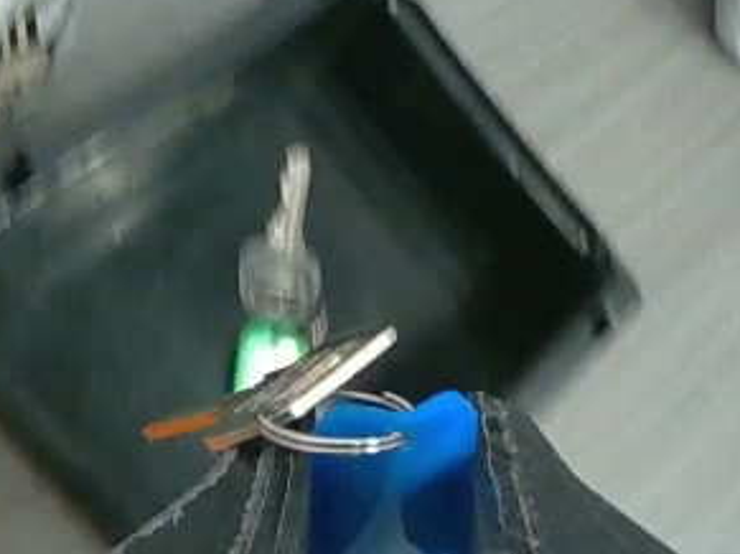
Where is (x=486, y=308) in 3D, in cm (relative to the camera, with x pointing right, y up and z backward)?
(3.8, -1.0, -32.5)

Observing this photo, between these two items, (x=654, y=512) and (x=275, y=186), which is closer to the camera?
(x=275, y=186)

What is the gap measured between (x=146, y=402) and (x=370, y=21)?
0.129 metres

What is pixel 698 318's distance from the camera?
1.205 feet

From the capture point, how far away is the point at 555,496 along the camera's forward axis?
98 mm

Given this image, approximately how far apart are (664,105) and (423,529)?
0.303 meters

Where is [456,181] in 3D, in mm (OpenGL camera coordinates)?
(28, 30, -316)

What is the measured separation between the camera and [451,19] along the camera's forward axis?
1.166ft

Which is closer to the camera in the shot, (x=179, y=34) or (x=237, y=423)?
(x=237, y=423)

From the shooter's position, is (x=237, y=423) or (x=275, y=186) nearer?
(x=237, y=423)

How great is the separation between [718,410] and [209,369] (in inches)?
7.46

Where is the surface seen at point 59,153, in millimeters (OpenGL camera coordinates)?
(-65, 26, -213)

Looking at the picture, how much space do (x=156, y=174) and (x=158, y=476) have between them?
0.288 feet

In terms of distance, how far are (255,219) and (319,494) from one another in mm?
194

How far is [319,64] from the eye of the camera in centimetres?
32.0

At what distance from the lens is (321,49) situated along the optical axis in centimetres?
31.5

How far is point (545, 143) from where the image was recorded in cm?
35.9

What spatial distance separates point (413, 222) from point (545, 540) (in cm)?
24.3

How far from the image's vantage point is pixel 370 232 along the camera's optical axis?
0.320 meters

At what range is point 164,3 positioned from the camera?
1.037ft

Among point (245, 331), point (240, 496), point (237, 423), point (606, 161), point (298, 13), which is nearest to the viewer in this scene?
point (240, 496)

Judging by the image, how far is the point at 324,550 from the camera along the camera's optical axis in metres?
0.121

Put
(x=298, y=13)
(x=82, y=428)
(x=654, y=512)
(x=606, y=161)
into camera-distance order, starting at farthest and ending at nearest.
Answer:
1. (x=606, y=161)
2. (x=654, y=512)
3. (x=82, y=428)
4. (x=298, y=13)
